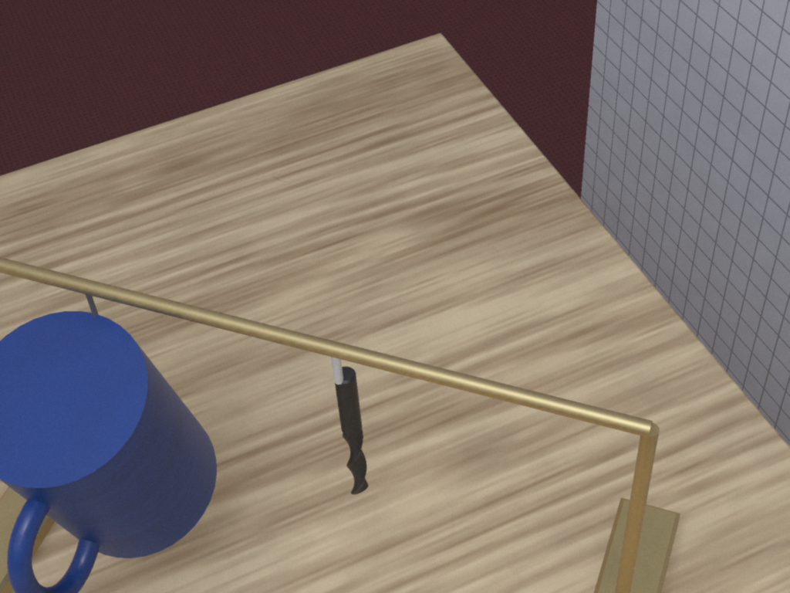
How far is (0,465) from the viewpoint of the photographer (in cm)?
49.3

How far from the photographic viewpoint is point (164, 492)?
21.13 inches

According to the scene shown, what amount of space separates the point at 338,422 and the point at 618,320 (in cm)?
17.3

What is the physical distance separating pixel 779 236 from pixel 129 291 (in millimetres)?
512

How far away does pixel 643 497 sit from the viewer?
0.472 m

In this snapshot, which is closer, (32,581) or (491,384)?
(491,384)

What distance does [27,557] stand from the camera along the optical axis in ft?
1.648

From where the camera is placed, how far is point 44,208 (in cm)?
80.4

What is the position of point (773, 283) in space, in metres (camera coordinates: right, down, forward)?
(0.268, -0.009, 0.878)

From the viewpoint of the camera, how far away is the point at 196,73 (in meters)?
2.429

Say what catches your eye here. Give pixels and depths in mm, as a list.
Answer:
- mug [96, 446]: 490 mm

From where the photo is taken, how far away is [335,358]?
1.570 ft

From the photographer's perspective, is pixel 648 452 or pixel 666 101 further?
pixel 666 101

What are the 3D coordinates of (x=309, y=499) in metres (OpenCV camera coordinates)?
(-0.044, 0.106, 0.644)

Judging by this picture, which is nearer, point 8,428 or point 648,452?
point 648,452

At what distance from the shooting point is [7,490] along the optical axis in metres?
0.643

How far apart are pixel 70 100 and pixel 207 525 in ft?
6.231

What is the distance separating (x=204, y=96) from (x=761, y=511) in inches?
74.90
